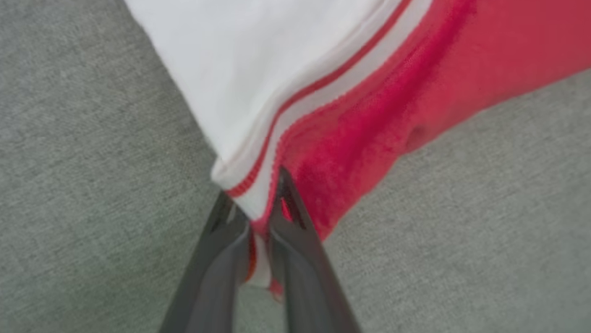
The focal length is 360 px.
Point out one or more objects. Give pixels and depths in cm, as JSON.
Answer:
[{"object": "garment", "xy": [433, 51], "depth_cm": 12.5}]

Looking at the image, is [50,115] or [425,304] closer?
[50,115]

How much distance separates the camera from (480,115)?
0.136m

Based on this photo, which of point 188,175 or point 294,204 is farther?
point 188,175

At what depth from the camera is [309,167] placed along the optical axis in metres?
0.119

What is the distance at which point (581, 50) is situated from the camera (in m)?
0.140

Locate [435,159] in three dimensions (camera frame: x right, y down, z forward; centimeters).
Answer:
(5.0, -0.3, 13.4)

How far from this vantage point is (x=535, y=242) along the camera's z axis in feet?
0.496

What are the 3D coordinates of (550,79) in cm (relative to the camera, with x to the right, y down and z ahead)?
(9.4, -3.2, 14.0)

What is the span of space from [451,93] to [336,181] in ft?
0.160

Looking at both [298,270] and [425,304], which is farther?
[425,304]

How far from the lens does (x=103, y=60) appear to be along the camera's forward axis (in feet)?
0.336

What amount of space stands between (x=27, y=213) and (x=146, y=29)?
0.234 ft

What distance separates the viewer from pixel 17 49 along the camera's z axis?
0.315 ft

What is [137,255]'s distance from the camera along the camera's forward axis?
113 millimetres

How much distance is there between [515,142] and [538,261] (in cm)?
5.1

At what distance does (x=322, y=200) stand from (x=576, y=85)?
0.360 feet

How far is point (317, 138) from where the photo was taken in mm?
119
